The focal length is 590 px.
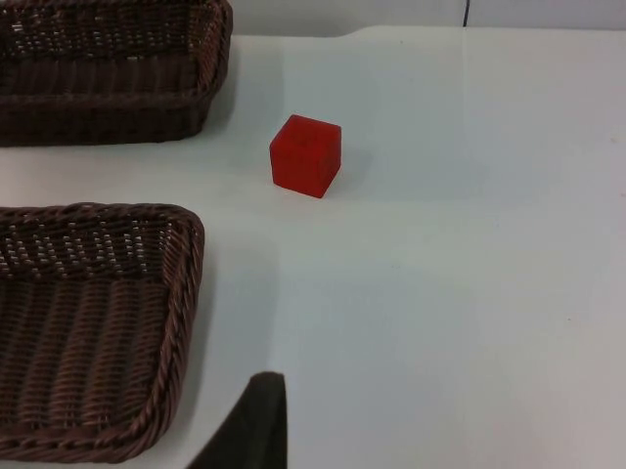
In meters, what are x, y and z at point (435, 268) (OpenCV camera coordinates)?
(0.100, 0.014, 0.483)

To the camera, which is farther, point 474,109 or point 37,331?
point 474,109

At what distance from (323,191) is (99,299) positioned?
21.2 cm

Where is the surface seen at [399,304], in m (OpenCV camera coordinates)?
(0.068, 0.041, 0.462)

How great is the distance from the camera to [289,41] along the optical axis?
2.340 feet

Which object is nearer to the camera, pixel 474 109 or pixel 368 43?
pixel 474 109

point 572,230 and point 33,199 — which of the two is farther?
point 33,199

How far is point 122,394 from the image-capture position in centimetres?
41.0

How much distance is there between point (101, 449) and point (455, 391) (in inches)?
9.06

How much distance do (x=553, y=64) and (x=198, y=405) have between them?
0.523 metres

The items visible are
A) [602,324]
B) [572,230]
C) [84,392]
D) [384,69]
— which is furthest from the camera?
[384,69]

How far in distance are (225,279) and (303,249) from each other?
0.070 m

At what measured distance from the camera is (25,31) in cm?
66.4

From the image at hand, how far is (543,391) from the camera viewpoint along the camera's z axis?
0.410 metres

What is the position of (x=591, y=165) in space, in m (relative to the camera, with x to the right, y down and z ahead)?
(0.257, -0.079, 0.553)

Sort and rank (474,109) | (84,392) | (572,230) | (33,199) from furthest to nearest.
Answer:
(474,109) > (33,199) > (572,230) > (84,392)

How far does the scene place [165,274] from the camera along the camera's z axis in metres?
0.464

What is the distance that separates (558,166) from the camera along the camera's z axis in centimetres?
55.4

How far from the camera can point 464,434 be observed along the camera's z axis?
1.289ft

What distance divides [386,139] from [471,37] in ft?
0.687

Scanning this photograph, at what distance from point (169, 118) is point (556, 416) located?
41.1 cm

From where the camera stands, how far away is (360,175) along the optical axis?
1.832 feet

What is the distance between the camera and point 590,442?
38.6 cm
